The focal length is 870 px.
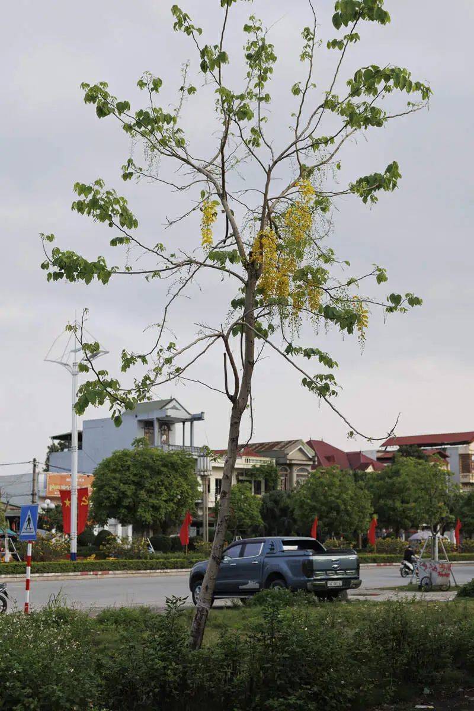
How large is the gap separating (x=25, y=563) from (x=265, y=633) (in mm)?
32398

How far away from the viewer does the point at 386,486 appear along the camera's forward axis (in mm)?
71562

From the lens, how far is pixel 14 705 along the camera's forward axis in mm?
6012

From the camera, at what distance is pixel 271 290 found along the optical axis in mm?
9016

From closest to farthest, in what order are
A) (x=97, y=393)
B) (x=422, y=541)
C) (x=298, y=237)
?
(x=97, y=393), (x=298, y=237), (x=422, y=541)

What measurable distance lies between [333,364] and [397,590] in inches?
708

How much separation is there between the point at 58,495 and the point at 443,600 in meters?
57.5

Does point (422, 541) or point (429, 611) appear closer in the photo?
point (429, 611)

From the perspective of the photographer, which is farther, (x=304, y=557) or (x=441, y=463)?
(x=441, y=463)

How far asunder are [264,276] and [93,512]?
4933 cm

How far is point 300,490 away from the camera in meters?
63.2

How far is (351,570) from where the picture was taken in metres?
19.9

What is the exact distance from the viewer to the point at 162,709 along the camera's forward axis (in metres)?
7.43

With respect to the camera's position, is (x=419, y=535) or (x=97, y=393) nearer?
(x=97, y=393)

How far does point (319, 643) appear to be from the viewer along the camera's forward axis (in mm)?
7820

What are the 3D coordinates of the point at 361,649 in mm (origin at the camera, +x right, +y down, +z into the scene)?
(1226, 2886, 8555)

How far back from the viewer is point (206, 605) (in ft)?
27.8

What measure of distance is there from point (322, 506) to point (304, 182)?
52.1m

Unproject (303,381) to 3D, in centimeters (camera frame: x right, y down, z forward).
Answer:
(70, 28, 918)

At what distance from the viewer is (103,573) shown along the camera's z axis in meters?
39.0

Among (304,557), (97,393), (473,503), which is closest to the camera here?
(97,393)

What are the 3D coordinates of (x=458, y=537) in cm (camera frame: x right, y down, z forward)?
(1648, 1352, 6481)

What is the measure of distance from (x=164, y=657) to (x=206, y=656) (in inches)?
14.9
